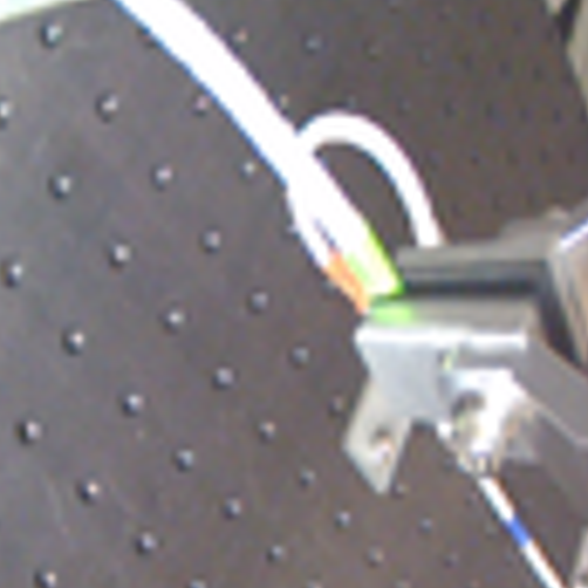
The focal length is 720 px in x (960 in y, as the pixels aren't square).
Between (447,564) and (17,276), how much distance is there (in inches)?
9.02

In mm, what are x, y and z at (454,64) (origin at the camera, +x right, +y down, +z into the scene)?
(77, -82, 331)

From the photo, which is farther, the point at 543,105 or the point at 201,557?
the point at 543,105

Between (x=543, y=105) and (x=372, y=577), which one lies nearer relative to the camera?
(x=372, y=577)

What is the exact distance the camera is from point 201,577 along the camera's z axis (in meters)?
0.24

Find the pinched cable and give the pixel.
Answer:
[311,174]

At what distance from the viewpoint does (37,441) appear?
0.658 ft

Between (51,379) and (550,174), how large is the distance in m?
0.30

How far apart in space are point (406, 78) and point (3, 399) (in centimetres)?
19.9

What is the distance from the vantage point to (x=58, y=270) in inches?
8.08

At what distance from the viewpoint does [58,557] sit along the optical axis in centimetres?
20.5

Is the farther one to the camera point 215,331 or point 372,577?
point 372,577

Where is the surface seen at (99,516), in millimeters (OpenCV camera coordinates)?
(-61, 52, 214)

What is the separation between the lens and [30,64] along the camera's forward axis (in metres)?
0.20

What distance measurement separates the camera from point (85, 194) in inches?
8.29

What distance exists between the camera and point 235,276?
24.8 centimetres

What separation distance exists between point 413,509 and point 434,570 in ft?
0.10

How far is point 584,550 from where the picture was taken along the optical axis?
1.333 ft
